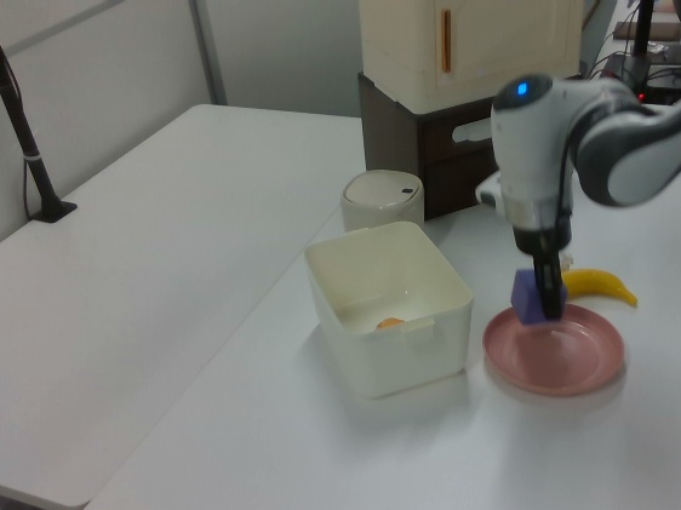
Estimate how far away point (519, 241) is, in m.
0.970
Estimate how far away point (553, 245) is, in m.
0.951
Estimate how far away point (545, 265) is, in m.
0.974
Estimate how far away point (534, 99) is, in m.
0.816
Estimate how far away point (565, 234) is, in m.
0.953
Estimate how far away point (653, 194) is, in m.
0.802
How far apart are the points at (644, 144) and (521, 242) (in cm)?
23.6
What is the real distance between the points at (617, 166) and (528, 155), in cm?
11.2
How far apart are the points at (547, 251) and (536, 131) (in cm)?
18.3
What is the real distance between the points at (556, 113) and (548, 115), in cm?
1.4
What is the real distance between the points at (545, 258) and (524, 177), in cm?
13.5
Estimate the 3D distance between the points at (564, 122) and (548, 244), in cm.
16.5
